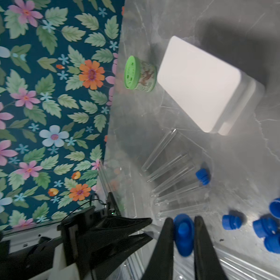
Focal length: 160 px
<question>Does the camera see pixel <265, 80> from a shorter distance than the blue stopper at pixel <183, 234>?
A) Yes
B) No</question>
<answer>B</answer>
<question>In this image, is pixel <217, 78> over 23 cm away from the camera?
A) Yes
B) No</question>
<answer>B</answer>
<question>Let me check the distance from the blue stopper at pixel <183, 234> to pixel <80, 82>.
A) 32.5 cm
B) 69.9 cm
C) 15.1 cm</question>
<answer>B</answer>
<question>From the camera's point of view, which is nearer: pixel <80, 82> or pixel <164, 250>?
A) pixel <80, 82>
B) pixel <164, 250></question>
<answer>B</answer>
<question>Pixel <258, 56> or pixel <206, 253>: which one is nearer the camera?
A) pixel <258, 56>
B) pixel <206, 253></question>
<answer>B</answer>
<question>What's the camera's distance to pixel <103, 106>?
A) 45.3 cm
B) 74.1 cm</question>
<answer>B</answer>
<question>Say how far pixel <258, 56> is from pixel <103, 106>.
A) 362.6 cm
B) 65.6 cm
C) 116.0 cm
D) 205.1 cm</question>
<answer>B</answer>
